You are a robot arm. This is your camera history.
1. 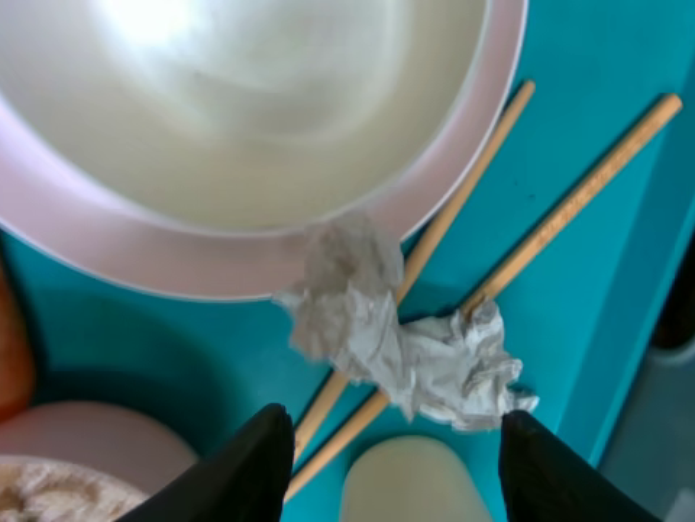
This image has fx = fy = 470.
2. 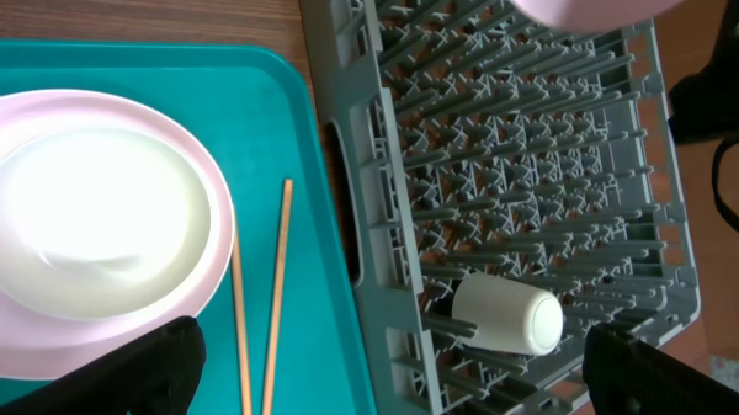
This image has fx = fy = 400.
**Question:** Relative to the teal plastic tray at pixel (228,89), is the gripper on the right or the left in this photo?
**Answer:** right

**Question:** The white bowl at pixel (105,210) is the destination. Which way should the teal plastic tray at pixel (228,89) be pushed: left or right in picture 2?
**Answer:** left

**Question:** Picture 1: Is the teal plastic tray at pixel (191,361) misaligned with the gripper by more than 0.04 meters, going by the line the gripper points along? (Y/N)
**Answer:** Y

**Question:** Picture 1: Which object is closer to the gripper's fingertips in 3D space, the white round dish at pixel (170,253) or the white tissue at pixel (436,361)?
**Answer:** white tissue

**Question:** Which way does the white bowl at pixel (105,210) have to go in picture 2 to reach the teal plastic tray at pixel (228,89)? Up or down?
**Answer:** up

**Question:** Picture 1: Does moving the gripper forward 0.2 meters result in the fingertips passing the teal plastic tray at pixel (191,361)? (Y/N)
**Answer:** Y

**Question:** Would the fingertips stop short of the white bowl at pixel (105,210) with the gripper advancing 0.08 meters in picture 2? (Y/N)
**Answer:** Y

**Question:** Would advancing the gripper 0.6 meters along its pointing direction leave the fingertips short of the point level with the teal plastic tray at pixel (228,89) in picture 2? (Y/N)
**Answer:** N

